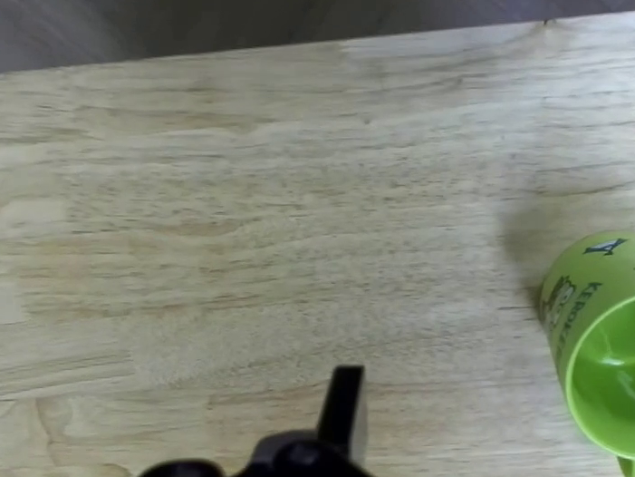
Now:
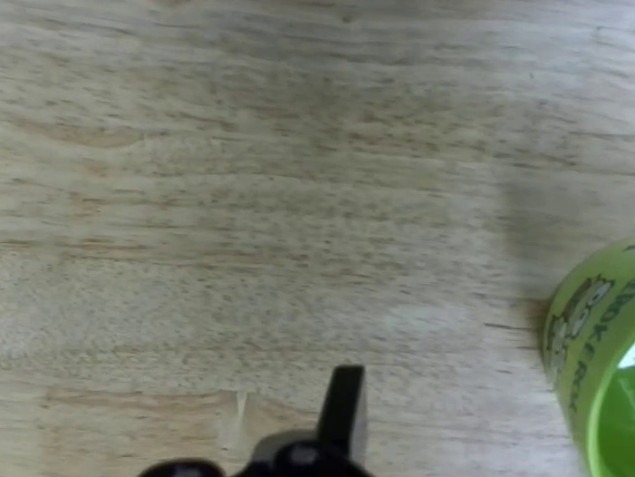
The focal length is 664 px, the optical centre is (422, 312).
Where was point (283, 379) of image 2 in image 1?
[367, 366]
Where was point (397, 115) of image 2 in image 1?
[413, 180]
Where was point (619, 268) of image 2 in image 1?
[578, 273]
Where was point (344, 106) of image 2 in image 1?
[376, 180]
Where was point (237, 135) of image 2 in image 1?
[306, 212]
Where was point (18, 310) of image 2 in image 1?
[180, 350]
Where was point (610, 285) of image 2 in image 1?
[573, 289]
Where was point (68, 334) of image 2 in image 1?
[216, 359]
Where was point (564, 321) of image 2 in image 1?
[549, 308]
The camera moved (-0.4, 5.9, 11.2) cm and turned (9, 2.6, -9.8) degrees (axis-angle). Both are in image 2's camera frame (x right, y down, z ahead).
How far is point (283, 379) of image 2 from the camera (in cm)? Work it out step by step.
Same point in image 1: (367, 366)
Lens distortion: small
Corrected for the turn = (367, 366) rotated by (-9, -2.6, 9.8) degrees = (317, 460)
Shift in y = 460 − 379 = 81 px
Pixels from centre = 460 − 312 = 148 px
Depth = (focal length × move down − pixels from centre × move ahead) / shift = (664 × 5.9 − 148 × 11.2) / 81 = (3917.6 − 1657.6) / 81 = 2260 / 81 = 27.9 cm
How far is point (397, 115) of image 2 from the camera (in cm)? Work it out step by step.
Same point in image 1: (413, 180)
Lens distortion: small
Corrected for the turn = (413, 180) rotated by (-9, -2.6, 9.8) degrees = (397, 283)
Shift in y = 283 − 115 = 168 px
Pixels from centre = 283 − 312 = -29 px
Depth = (focal length × move down − pixels from centre × move ahead) / shift = (664 × 5.9 − (-29) × 11.2) / 168 = (3917.6 − (-324.8)) / 168 = 4242.4 / 168 = 25.3 cm
